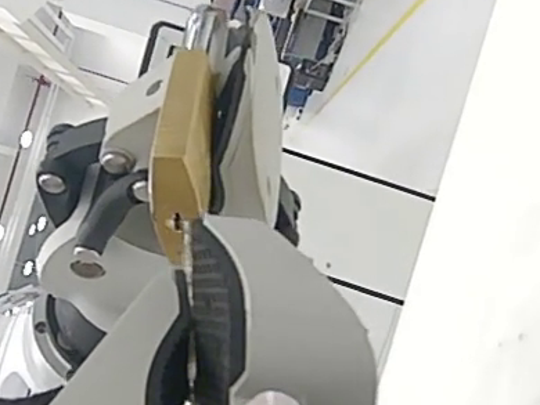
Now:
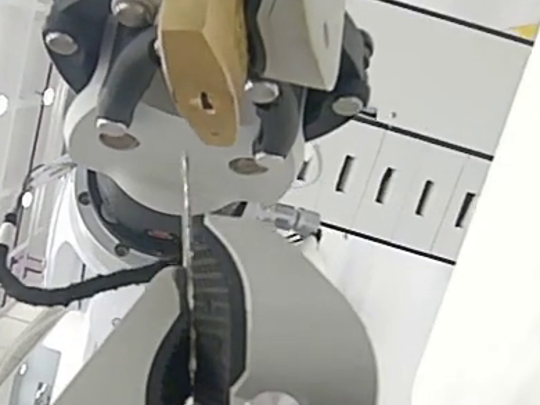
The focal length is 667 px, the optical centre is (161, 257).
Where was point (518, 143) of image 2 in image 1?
[422, 293]
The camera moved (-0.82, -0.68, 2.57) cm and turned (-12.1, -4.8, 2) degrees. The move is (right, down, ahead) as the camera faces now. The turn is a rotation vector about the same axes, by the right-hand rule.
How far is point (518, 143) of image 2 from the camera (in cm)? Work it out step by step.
In image 1: (422, 293)
Lens distortion: small
With the camera's turn undone = (422, 293) rotated by (12.1, 4.8, -2) degrees = (491, 139)
Parallax in x = 491 − 518 = -27 px
Pixels from centre = 491 − 161 = 330 px
Depth = (focal length × move right − pixels from centre × move ahead) ÷ parallax = (667 × (-0.82) − 330 × 2.57) ÷ (-27) = (-546.94 − 848.1) ÷ (-27) = -1395.04 ÷ (-27) = 51.7 cm
